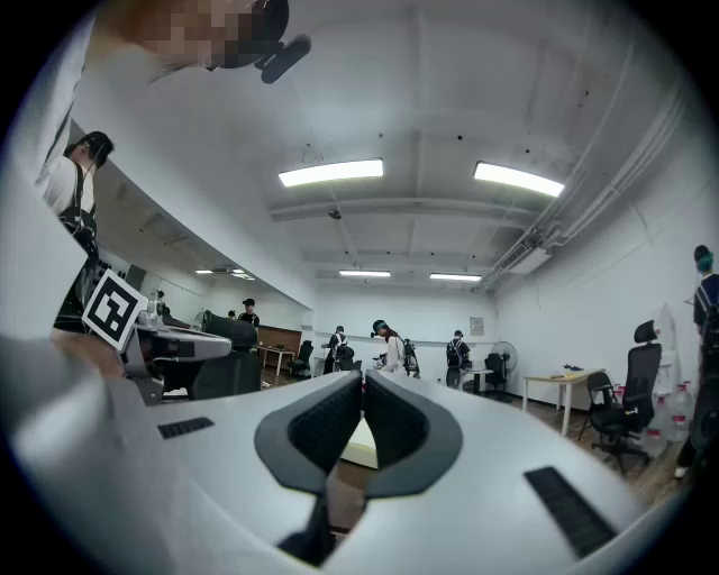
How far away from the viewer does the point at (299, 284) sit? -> Around 443 cm
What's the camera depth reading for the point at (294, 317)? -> Around 530 cm
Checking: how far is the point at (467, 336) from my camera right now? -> Around 433 cm
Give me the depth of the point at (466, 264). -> Around 377 cm
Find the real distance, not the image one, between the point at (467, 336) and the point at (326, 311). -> Around 433 cm
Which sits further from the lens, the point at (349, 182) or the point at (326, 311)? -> The point at (326, 311)
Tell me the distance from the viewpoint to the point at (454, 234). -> Around 319 cm
